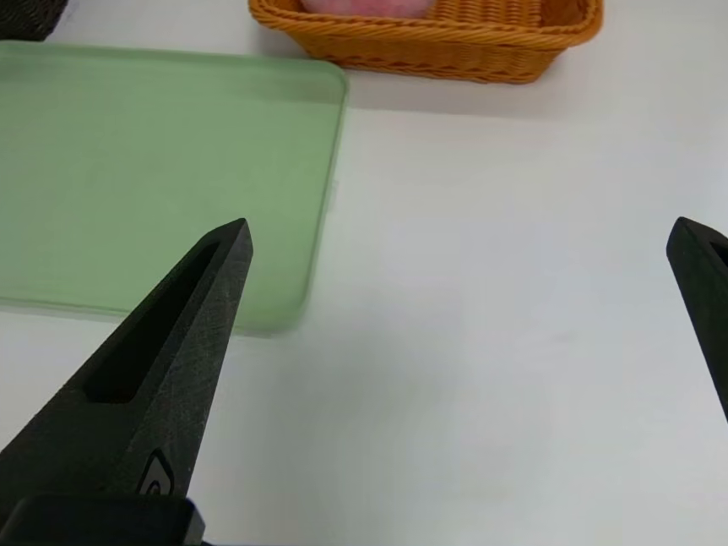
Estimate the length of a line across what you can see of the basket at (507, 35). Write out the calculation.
Actual size: about 27.9 cm
Opposite edges: (254, 18), (602, 18)
Size in the image = 602 - 254 = 348 px
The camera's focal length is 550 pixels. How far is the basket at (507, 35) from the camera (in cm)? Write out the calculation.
Distance = focal length * actual size / size in the image = 550 * 27.9 / 348 = 44.1 cm
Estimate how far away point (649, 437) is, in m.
0.384
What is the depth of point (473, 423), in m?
0.390
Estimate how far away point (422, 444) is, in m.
0.385
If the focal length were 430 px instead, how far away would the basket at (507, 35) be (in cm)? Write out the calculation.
Distance = focal length * actual size / size in the image = 430 * 27.9 / 348 = 34.5 cm
